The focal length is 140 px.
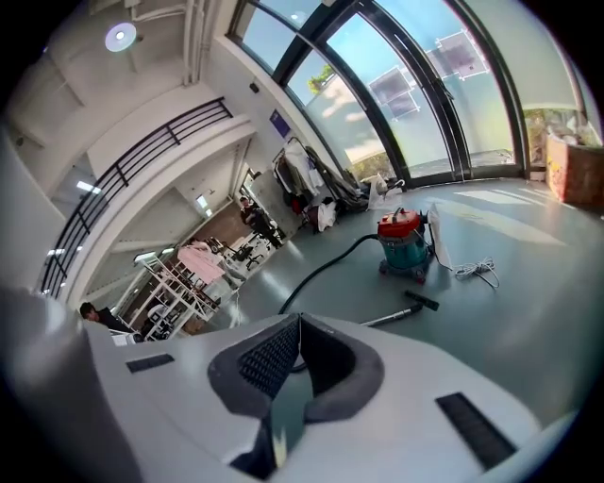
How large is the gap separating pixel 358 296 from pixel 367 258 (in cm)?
42.3

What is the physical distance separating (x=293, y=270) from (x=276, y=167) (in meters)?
1.81

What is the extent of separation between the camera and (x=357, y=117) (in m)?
1.48

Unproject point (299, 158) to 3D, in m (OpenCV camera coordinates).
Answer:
(-0.009, -1.301, 1.974)

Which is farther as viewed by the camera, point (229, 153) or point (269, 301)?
point (229, 153)

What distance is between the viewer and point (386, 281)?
0.96 m

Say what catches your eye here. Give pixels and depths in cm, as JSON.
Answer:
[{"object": "nozzle", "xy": [421, 300], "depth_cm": 63.2}]

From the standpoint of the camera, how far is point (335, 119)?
66.65 inches

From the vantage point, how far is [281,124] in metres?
1.96

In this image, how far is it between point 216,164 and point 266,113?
2.06m

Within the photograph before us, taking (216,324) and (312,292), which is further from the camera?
(216,324)

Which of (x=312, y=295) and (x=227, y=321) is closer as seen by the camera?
(x=312, y=295)

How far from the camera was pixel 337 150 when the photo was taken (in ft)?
6.86

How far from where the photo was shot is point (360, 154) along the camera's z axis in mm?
1882

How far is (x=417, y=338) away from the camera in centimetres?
54.5

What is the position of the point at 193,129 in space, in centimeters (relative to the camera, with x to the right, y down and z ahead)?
(-212.9, -230.0, 197.9)

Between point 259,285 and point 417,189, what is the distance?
2780 millimetres

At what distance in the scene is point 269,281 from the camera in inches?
84.16
